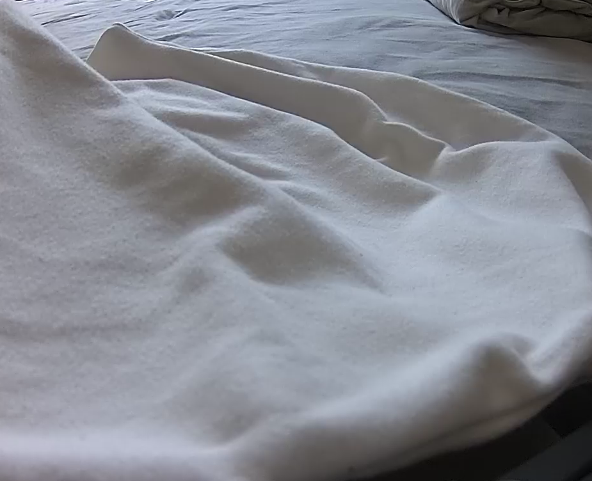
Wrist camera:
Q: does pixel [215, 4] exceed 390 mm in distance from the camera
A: yes
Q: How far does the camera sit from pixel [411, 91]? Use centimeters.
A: 23.6 cm
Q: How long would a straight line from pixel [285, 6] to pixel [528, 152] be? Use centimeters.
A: 65.1 cm
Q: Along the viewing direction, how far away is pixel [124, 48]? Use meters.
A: 0.231 m
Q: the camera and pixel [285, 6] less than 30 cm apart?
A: no
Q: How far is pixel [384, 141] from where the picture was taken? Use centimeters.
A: 21.8 cm
